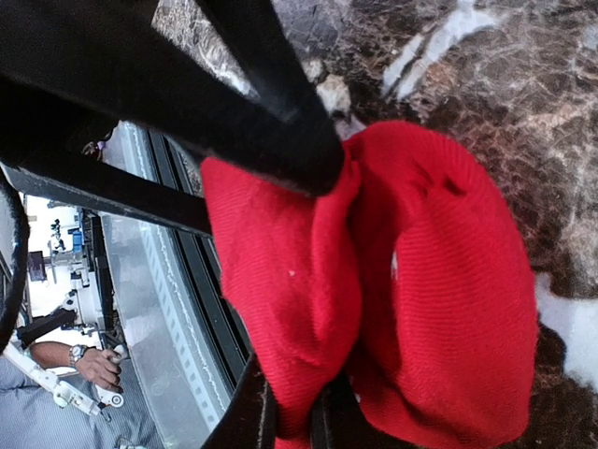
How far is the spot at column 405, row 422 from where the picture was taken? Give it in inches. about 2.4 in
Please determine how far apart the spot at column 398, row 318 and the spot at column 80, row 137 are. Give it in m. about 0.096 m
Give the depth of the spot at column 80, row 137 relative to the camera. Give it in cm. about 7.7 cm
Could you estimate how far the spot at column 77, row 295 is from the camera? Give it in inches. about 32.5 in
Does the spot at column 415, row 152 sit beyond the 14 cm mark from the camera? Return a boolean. false
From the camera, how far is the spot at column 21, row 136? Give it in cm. about 6.0 cm
